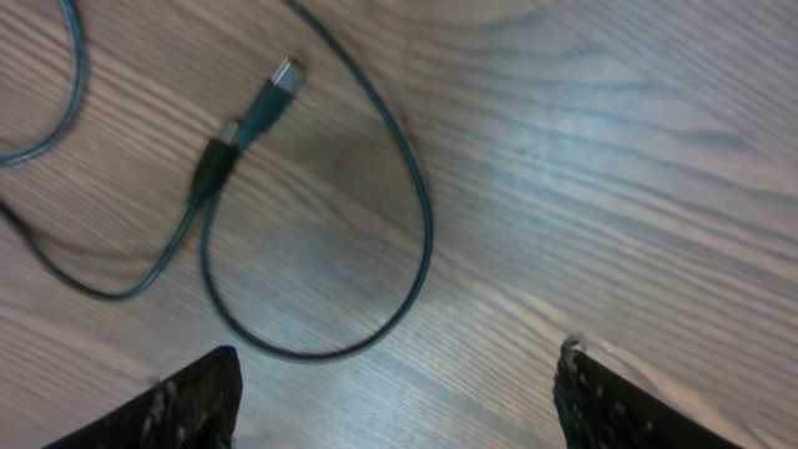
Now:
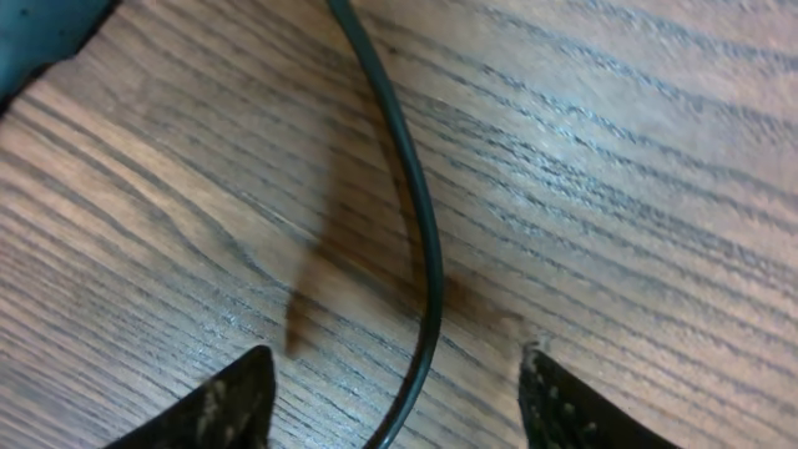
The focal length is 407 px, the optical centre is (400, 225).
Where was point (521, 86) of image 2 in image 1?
[466, 130]
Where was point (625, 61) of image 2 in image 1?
[514, 116]
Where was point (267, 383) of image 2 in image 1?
on the gripper
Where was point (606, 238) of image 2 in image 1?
[513, 199]
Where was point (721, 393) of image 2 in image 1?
[581, 276]
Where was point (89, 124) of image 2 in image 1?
[272, 158]
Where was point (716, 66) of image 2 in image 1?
[558, 115]
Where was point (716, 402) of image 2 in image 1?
[579, 281]
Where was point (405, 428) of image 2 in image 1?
[421, 298]
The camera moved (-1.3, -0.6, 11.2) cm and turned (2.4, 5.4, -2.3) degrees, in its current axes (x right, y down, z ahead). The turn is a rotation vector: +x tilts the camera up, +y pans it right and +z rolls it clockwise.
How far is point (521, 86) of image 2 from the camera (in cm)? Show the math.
Match in image 1: (466, 130)
Lens distortion: small
Without the rotation = (466, 130) rotated by (-2.4, -5.4, 2.3) degrees = (430, 151)
Disparity in x = 430 - 521 = -91 px
Pixels from centre = 430 - 400 = 30 px
Depth = (focal length * move right - pixels from centre * move ahead) / disparity = (407 * (-1.3) - 30 * 11.2) / (-91) = (-529.1 - 336) / (-91) = -865.1 / (-91) = 9.5 cm
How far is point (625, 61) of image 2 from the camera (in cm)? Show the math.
Match in image 1: (514, 116)
Lens distortion: small
Without the rotation = (514, 116) rotated by (-2.4, -5.4, 2.3) degrees = (476, 140)
Disparity in x = 476 - 625 = -149 px
Pixels from centre = 476 - 400 = 76 px
Depth = (focal length * move right - pixels from centre * move ahead) / disparity = (407 * (-1.3) - 76 * 11.2) / (-149) = (-529.1 - 851.2) / (-149) = -1380.3 / (-149) = 9.3 cm
